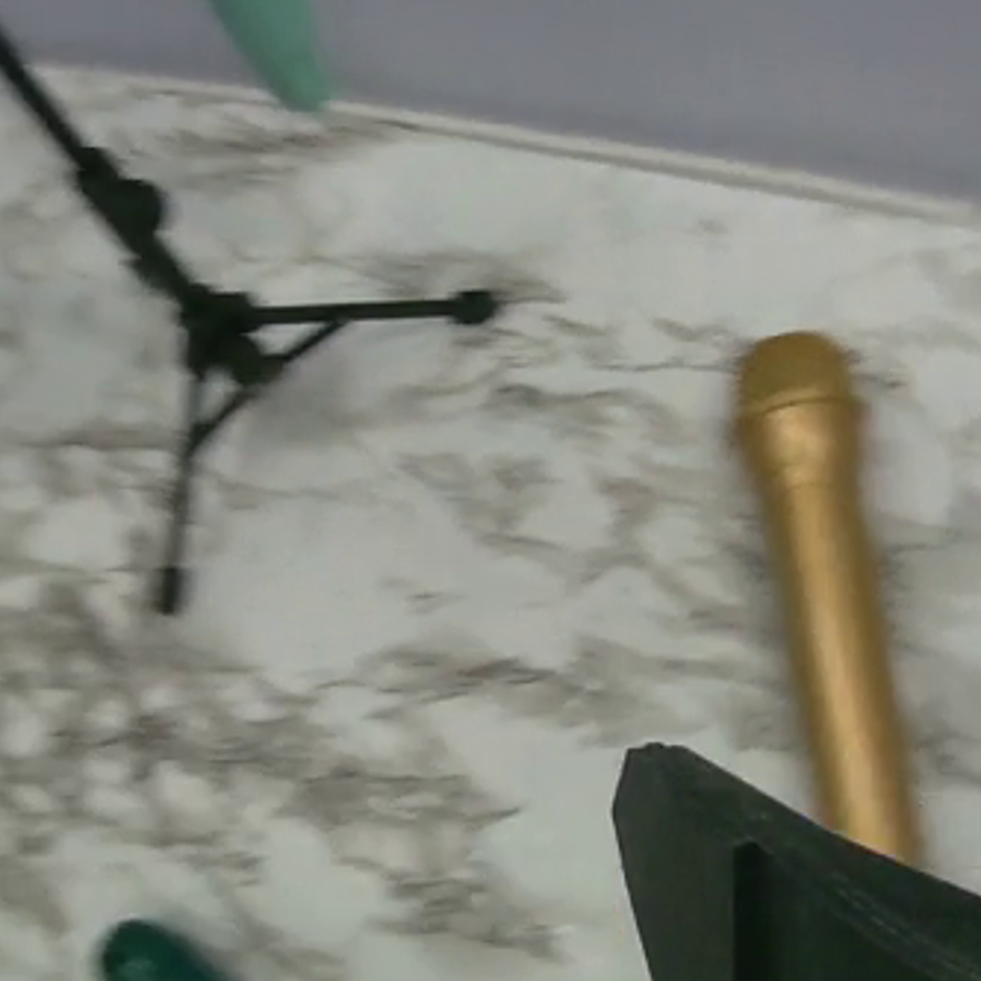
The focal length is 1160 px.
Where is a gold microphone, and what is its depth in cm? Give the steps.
Position in the image: (823, 584)
Edges: (781, 609), (883, 594)
Apparent span = √((883 - 781)² + (609 - 594)²) = 103 px
Physical span ≈ 3.3 cm
Distance = focal length · physical span / apparent span = 1160 · 3.3 / 103 = 37.2 cm
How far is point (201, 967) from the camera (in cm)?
43.6
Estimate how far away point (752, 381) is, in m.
0.417
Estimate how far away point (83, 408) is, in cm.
57.5
